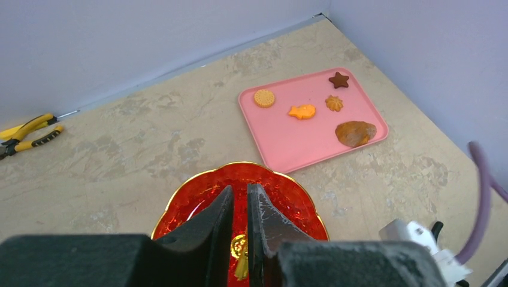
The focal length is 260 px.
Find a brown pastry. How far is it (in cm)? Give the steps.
Pixel: (355, 133)
Endpoints: (352, 120), (360, 145)
Span in pixels = √((360 - 352)² + (145 - 120)²) = 26 px
Real span ≈ 6.1 cm
Distance from the camera = focal length · real span / span in pixels = 260 · 6.1 / 26 = 61.0 cm
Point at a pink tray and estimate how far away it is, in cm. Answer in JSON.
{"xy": [297, 143], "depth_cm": 55.7}
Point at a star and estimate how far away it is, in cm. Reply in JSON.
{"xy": [339, 80], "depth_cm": 64.2}
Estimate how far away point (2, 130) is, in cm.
50.2
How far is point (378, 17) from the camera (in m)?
0.670
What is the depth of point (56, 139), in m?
0.508
